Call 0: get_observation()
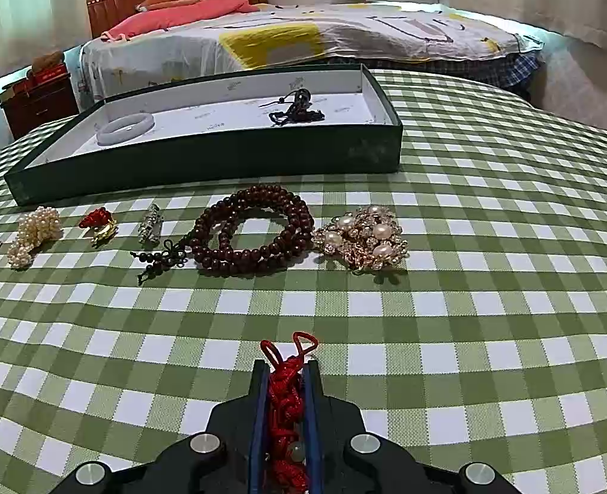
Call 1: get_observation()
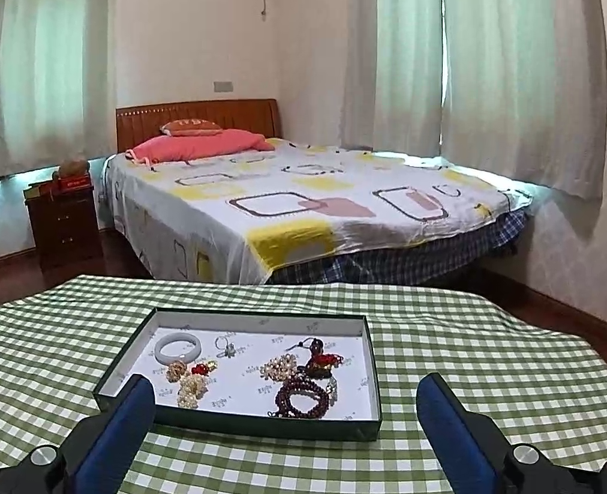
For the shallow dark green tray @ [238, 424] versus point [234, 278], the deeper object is point [234, 278].
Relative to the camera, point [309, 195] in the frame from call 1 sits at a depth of 115.1 cm.
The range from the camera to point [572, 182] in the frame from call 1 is 130.1 cm.
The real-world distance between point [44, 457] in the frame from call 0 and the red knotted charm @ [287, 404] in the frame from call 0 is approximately 10.0 cm.
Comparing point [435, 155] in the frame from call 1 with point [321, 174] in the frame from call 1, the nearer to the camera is point [321, 174] in the frame from call 1.
